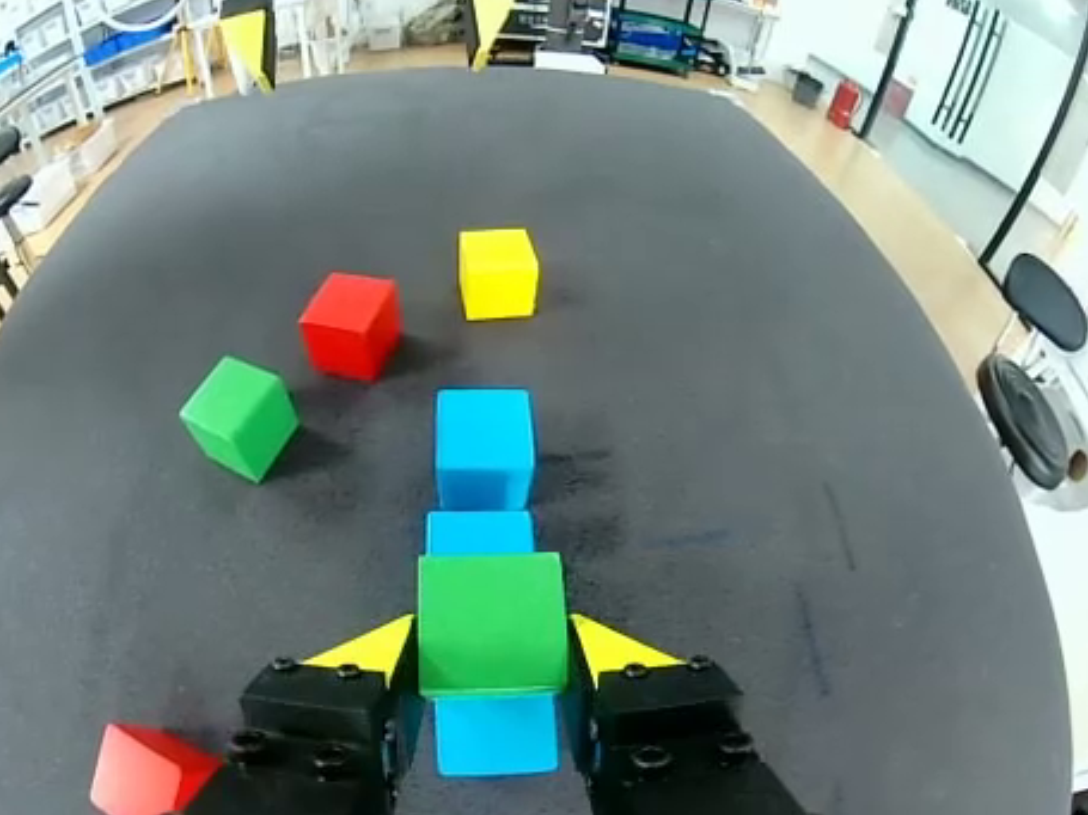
[request] Seen from the camera, does reaching the blue cube near 486,457 from its left put the hand between the green cube near 242,419 and the blue cube near 486,457?
[reply] yes
[request] If you walked around to the far side and faced the camera, would the green cube near 242,419 be on your left or right relative to the blue cube near 486,457?
[reply] right
[request] If the image were cropped to keep only x < width / 2, would the red cube near 347,326 be cut out?
[reply] no
